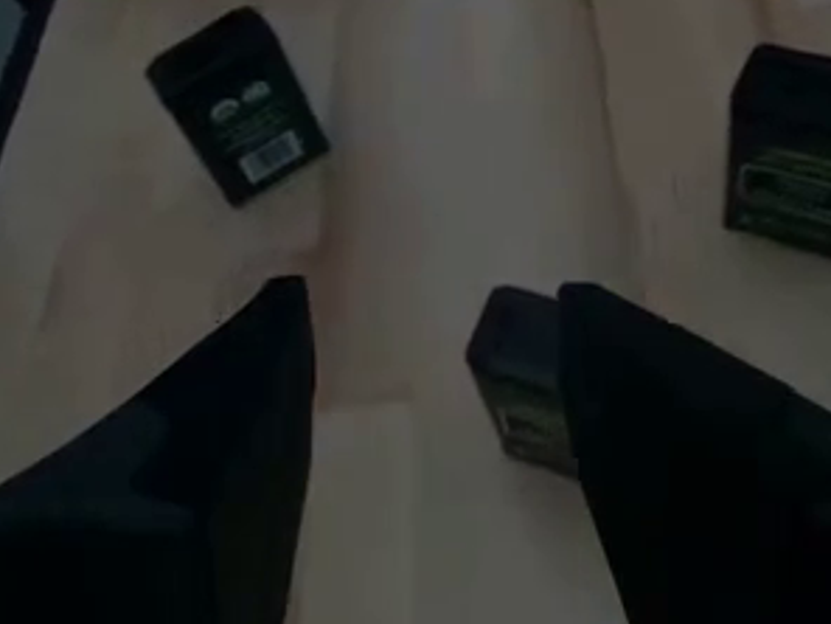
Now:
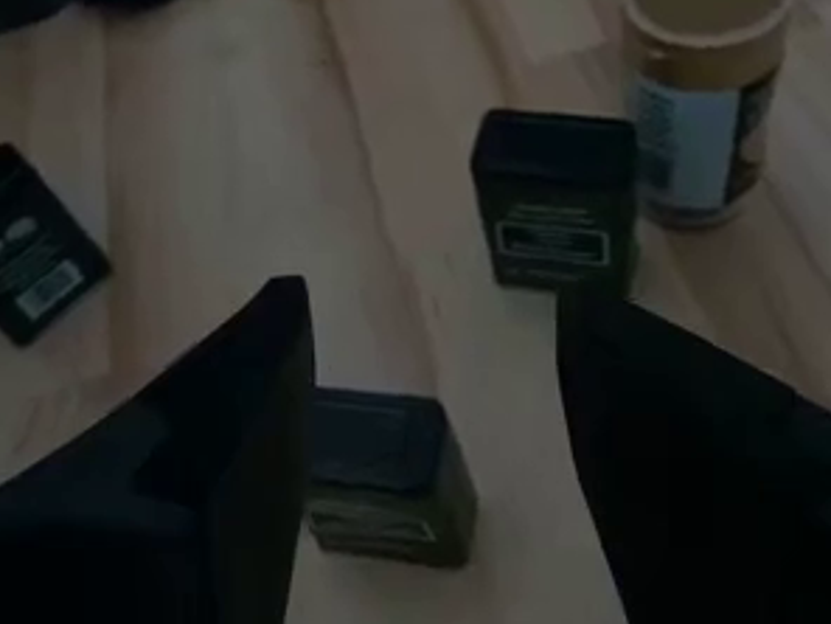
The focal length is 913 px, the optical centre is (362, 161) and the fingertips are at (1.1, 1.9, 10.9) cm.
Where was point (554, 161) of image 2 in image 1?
[825, 109]
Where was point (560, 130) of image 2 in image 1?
out of view
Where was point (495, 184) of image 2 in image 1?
[752, 123]
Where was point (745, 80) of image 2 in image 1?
out of view
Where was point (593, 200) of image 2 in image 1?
out of view
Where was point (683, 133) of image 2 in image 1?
out of view
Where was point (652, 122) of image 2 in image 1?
out of view
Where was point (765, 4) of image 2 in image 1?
out of view
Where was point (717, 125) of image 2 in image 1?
out of view
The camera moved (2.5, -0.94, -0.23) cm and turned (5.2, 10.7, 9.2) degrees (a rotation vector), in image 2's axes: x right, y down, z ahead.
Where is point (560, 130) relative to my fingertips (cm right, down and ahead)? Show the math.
In image 1: out of view, so can't triangulate
Estimated depth: about 33.3 cm
Right of the camera = (x - centre x) * depth / focal length = (560 - 362) * 33.3 / 913 = 7.2 cm
Down from the camera = (y - centre y) * depth / focal length = (130 - 161) * 33.3 / 913 = -1.1 cm
From the fingertips = (right, down, depth) - fingertips = (7.2, -1.1, 33.3) - (1.1, 1.9, 10.9) = (6.1, -3.0, 22.4) cm
Would closing now pinch that exact spot? no
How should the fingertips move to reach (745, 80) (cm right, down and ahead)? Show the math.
In image 1: out of view, so can't triangulate
Estimated depth: about 31.9 cm
Right of the camera = (x - centre x) * depth / focal length = (745 - 362) * 31.9 / 913 = 13.4 cm
Down from the camera = (y - centre y) * depth / focal length = (80 - 161) * 31.9 / 913 = -2.8 cm
From the fingertips = (right, down, depth) - fingertips = (13.4, -2.8, 31.9) - (1.1, 1.9, 10.9) = (12.3, -4.7, 21.0) cm
Would closing now pinch that exact spot? no
